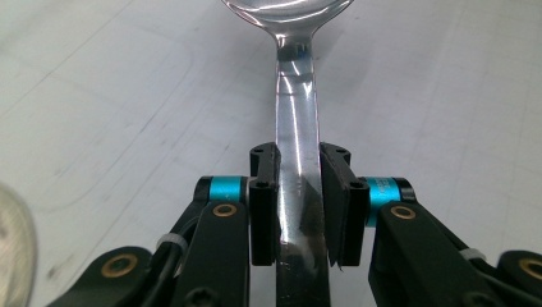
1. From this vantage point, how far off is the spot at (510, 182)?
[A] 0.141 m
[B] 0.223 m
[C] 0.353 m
A
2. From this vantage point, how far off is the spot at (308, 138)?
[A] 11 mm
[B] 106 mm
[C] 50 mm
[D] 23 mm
B
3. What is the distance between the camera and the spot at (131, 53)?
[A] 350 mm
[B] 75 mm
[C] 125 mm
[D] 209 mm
D
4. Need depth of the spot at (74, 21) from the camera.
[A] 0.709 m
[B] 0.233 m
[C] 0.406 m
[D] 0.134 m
B
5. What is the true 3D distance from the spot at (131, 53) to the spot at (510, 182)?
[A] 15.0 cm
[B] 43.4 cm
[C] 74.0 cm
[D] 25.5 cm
D
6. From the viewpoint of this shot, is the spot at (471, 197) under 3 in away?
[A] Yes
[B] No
B
